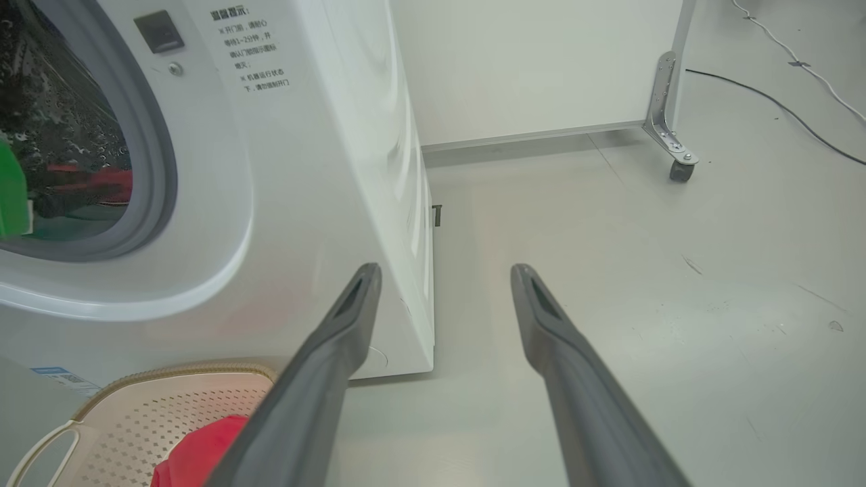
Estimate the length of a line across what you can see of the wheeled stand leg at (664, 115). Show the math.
Actual size ≈ 24.6 cm
Edge pixels: (655, 71), (679, 181)
Size in pixels = sqrt((679 - 655)^2 + (181 - 71)^2) = 113 px
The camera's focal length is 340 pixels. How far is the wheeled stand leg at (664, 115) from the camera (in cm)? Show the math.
Distance from the camera = focal length * actual size / size in pixels = 340 * 24.6 / 113 = 74.0 cm
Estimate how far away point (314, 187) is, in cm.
24.2
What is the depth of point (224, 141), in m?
0.233
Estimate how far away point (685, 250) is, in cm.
58.5
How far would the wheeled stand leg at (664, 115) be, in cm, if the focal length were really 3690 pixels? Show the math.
Distance from the camera = focal length * actual size / size in pixels = 3690 * 24.6 / 113 = 803.3 cm
